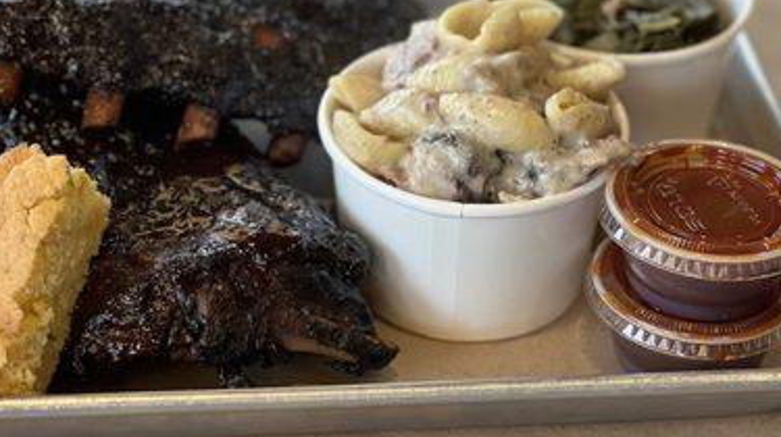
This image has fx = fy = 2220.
**Who is nearer to the camera, the paper cup of collard greens at column 632, row 5 or the stacked sauce cup at column 700, row 254?**
The stacked sauce cup.

**Looking at this photo, what's the depth of the glazed rib meat at column 161, row 232?**
About 69.9 cm.

**Tell me the distance from the camera to the white paper cup at column 465, row 246.**
About 69.5 cm.

**the white paper cup at column 465, row 246, width**
About 9.6 cm.

**Could you tell me how far apart the stacked sauce cup at column 700, row 254 and the glazed rib meat at column 161, row 232 really are?**
About 16.8 cm.

